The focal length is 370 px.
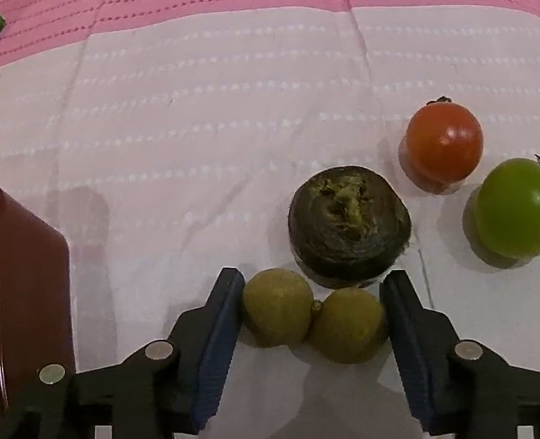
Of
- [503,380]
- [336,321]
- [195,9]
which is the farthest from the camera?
[195,9]

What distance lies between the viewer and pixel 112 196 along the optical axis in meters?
0.149

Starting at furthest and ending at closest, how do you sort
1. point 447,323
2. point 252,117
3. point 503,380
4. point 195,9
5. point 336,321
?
point 195,9
point 252,117
point 336,321
point 447,323
point 503,380

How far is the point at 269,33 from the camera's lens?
7.02 inches

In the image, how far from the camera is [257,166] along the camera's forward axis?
14.9 centimetres

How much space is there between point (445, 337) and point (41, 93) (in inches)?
8.76

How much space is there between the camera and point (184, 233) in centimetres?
14.1

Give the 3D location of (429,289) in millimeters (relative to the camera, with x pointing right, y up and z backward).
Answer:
(57, -26, -126)

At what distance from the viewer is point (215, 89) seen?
0.545 ft

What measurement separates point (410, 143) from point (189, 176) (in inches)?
3.50

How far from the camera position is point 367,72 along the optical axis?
0.165 meters

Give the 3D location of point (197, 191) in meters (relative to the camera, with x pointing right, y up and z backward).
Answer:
(-0.029, 0.011, -0.147)

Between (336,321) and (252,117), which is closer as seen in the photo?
(336,321)

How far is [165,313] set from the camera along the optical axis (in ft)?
0.427

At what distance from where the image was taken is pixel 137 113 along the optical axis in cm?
16.5

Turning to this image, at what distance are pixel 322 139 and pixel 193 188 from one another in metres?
0.057

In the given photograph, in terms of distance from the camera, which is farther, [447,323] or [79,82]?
[79,82]

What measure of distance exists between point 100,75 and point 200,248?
0.115 m

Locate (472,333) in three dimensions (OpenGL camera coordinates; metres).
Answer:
(0.073, -0.044, -0.119)

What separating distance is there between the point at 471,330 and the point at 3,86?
28.4 centimetres

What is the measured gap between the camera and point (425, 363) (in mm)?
73

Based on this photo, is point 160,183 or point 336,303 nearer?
point 336,303

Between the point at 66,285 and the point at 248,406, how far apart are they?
3.30 inches
